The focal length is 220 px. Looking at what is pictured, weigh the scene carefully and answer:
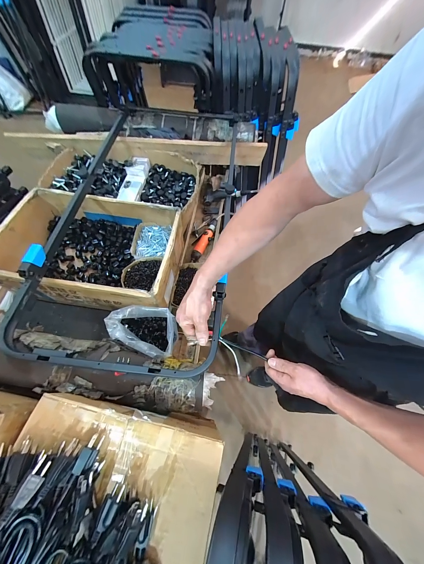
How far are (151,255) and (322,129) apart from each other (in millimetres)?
610

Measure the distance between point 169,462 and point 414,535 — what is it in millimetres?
1480

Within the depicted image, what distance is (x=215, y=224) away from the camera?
0.954 metres

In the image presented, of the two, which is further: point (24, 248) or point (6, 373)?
point (24, 248)

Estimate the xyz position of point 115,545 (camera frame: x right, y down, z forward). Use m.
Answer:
(-0.127, 0.347, 0.286)

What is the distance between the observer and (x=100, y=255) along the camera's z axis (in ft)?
2.728

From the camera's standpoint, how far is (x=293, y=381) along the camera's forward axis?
468mm

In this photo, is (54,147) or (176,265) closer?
(176,265)

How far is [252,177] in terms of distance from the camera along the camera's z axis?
3.855 feet

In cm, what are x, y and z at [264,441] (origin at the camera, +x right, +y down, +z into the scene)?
(26.7, 80.9, 110.5)

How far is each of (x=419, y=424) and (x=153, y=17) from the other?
6.438ft

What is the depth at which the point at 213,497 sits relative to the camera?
13.47 inches

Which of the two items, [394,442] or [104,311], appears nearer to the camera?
[394,442]

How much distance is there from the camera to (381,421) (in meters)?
0.383

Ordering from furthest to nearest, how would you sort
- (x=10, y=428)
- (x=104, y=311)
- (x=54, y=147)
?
1. (x=54, y=147)
2. (x=104, y=311)
3. (x=10, y=428)

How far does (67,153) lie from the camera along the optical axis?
3.176 ft

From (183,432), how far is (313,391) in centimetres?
26.8

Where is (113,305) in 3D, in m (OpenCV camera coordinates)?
(-0.300, 0.071, 0.663)

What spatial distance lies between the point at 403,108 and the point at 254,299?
164.1 centimetres

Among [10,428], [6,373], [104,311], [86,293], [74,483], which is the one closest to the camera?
[74,483]

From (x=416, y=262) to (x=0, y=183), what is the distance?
1783 mm

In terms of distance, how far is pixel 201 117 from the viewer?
0.981 m

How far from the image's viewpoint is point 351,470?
3.650 feet
